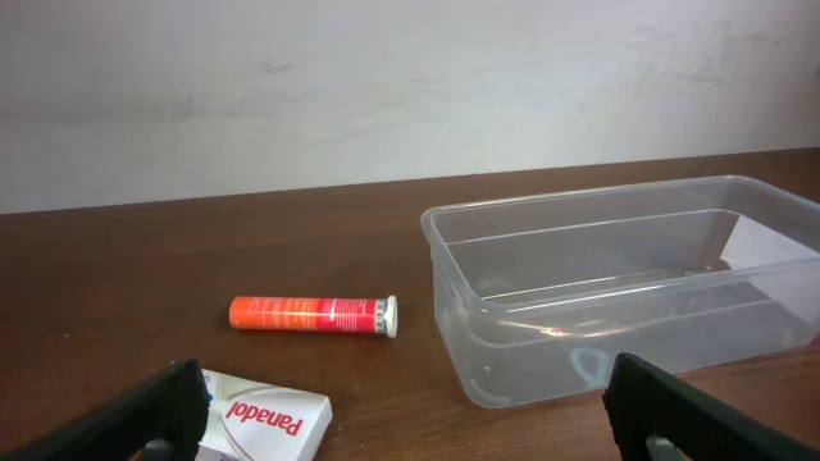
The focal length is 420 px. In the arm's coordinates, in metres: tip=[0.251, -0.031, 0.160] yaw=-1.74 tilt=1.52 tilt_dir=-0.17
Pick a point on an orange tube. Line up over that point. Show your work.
Orange tube: at (314, 314)
Going straight down, the gripper lands: below the image
Error right in the image ~ -0.080 m
Error up in the image ~ 0.198 m
Image right, in the arm's axes = (cos(yaw), sin(yaw)) = (cos(-1.74), sin(-1.74)) = (-0.168, -0.986)
Image up, in the arm's axes = (-sin(yaw), cos(yaw)) = (0.986, -0.168)
Move = error right * image right + error up * image up = -0.080 * (-0.168, -0.986) + 0.198 * (0.986, -0.168) = (0.209, 0.046) m
New position = tip + move = (0.251, -0.031) + (0.209, 0.046) = (0.460, 0.015) m
Distance to move = sqrt(0.209**2 + 0.046**2) = 0.214 m
Lined up to begin with (within 0.02 m)? 0.214 >= 0.02, so no
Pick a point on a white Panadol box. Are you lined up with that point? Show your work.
White Panadol box: at (263, 416)
Going straight down, the gripper lands: below the image
Error right in the image ~ -0.090 m
Error up in the image ~ 0.098 m
Image right, in the arm's axes = (cos(yaw), sin(yaw)) = (cos(-1.74), sin(-1.74)) = (-0.168, -0.986)
Image up, in the arm's axes = (-sin(yaw), cos(yaw)) = (0.986, -0.168)
Move = error right * image right + error up * image up = -0.090 * (-0.168, -0.986) + 0.098 * (0.986, -0.168) = (0.112, 0.072) m
New position = tip + move = (0.251, -0.031) + (0.112, 0.072) = (0.363, 0.041) m
Distance to move = sqrt(0.112**2 + 0.072**2) = 0.133 m
Lined up (within 0.02 m)? 0.133 >= 0.02, so no
